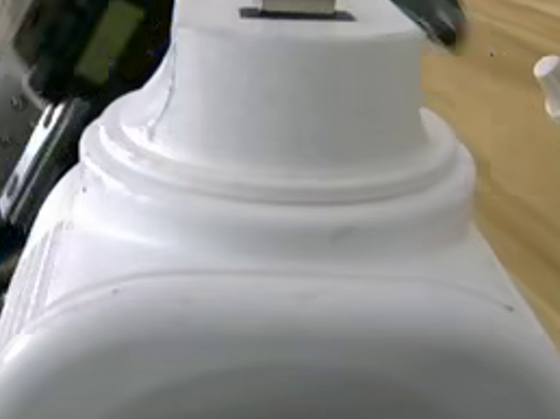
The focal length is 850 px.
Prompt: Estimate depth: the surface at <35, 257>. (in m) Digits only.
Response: 0.085

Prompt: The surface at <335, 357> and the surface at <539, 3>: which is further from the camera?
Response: surface at <539, 3>

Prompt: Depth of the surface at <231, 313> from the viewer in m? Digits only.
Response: 0.066

